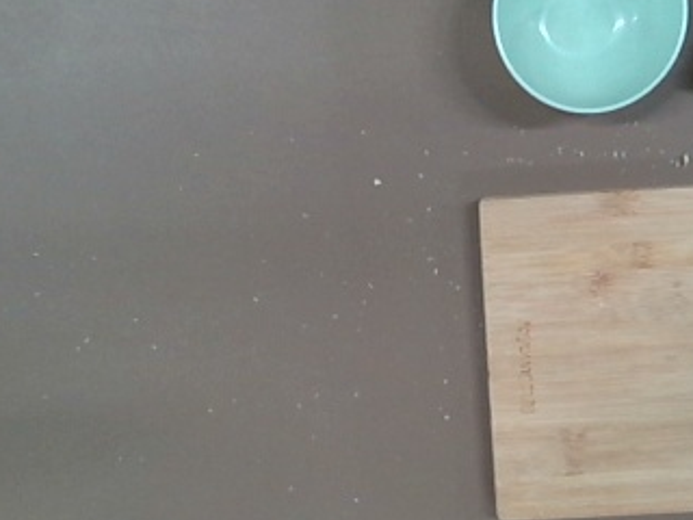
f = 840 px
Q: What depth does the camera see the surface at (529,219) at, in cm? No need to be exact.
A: Around 56 cm.
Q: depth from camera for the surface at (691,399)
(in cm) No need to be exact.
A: Around 57 cm.
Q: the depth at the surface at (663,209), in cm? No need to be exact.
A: Around 55 cm.
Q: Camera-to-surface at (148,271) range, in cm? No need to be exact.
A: Around 62 cm.
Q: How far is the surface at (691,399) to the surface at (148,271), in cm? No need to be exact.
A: Around 40 cm.
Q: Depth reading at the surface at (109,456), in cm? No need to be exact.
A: Around 66 cm.
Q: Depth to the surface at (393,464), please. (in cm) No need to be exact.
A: Around 63 cm.
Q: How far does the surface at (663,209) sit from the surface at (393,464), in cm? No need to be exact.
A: Around 27 cm.
